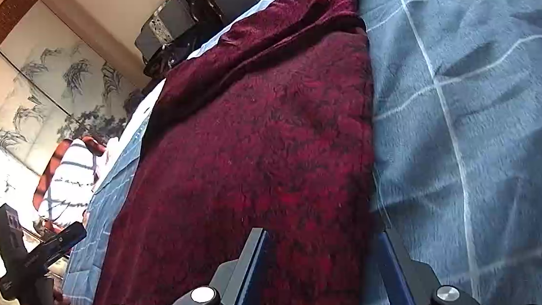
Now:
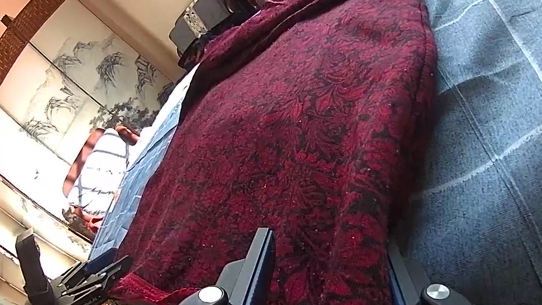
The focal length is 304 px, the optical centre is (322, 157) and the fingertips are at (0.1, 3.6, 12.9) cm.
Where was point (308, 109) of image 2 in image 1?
[249, 209]
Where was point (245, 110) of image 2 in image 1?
[195, 183]
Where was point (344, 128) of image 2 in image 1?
[281, 236]
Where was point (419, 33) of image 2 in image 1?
[356, 140]
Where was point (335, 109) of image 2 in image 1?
[272, 213]
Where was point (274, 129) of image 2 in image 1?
[221, 218]
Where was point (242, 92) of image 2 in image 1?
[194, 153]
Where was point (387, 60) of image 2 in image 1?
[323, 177]
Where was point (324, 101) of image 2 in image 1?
[263, 202]
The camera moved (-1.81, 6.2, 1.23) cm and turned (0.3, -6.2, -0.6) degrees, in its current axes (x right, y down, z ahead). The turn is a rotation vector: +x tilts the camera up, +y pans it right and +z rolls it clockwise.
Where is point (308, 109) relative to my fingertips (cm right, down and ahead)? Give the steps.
Match in image 1: (249, 209)
Lens distortion: small
Without the rotation = (249, 209) rotated by (-0.3, 6.2, 0.6) degrees = (282, 209)
Parallax in y = 209 − 109 = 100 px
Pixels from centre = 209 − 157 = 52 px
Depth = (focal length × move down − pixels from centre × move ahead) / parallax = (304 × 6.2 − 52 × 1.23) / 100 = (1884.8 − 63.96) / 100 = 1820.84 / 100 = 18.2 cm
Right of the camera = (x − centre x) × depth / focal length = (308 − 322) × 18.2 / 304 = -0.8 cm
Down from the camera = (y − centre y) × depth / focal length = (109 − 157) × 18.2 / 304 = -2.9 cm
From the fingertips = (right, down, depth) − fingertips = (-0.8, -2.9, 18.2) − (0.1, 3.6, 12.9) = (-0.9, -6.5, 5.3) cm
Between the fingers? no
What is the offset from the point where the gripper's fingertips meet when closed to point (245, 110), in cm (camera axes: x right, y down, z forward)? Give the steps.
Match in image 1: (195, 183)
Lens distortion: small
Without the rotation = (195, 183) rotated by (-0.3, 6.2, 0.6) degrees = (232, 182)
Parallax in y = 182 − 110 = 72 px
Pixels from centre = 182 − 157 = 25 px
Depth = (focal length × move down − pixels from centre × move ahead) / parallax = (304 × 6.2 − 25 × 1.23) / 72 = (1884.8 − 30.75) / 72 = 1854.05 / 72 = 25.8 cm
Right of the camera ≈ -6.7 cm
Down from the camera ≈ -4.2 cm
From the fingertips = (right, down, depth) − fingertips = (-6.7, -4.2, 25.8) − (0.1, 3.6, 12.9) = (-6.8, -7.8, 12.9) cm
Between the fingers? no
